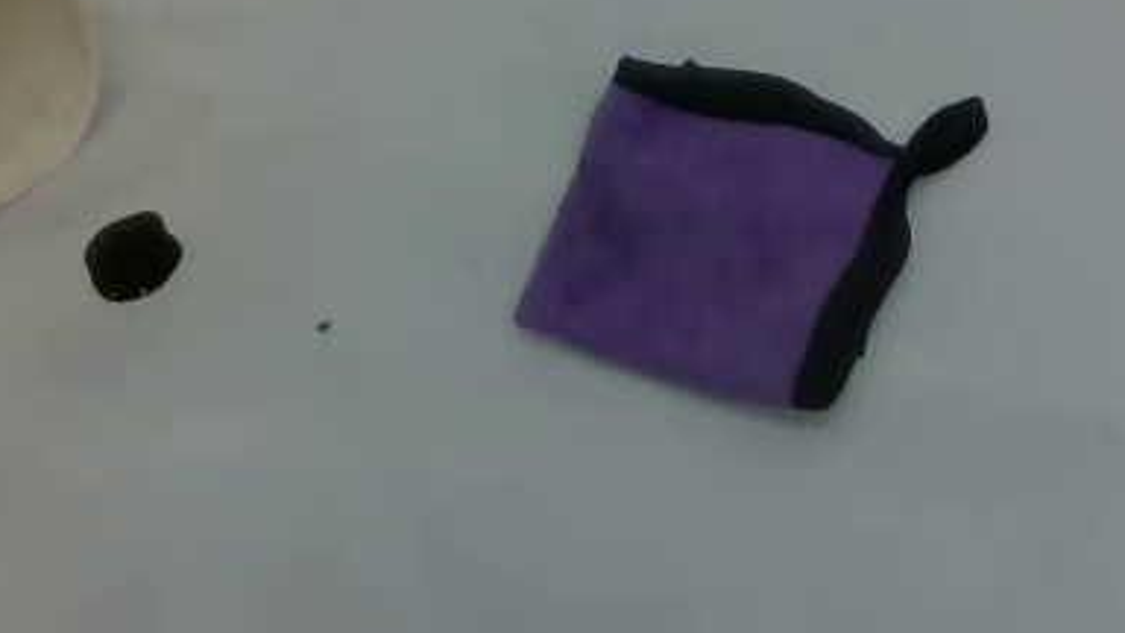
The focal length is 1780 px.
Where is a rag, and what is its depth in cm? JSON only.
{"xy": [716, 244], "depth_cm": 59.3}
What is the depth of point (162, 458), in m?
0.568
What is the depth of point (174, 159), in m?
0.633
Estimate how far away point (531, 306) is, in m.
0.587
